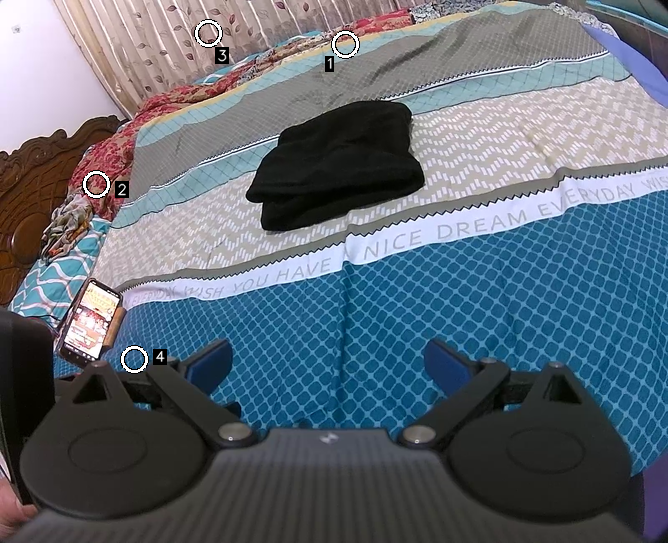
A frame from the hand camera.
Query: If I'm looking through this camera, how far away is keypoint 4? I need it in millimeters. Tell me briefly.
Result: 301 millimeters.
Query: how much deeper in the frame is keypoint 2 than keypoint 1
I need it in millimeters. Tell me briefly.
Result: It's 120 millimeters farther away.
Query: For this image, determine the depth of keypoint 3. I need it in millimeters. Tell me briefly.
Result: 924 millimeters.
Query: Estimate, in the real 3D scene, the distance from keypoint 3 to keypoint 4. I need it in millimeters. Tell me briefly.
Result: It's about 1293 millimeters.
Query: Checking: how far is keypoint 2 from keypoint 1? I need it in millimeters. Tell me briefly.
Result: Best guess: 766 millimeters.
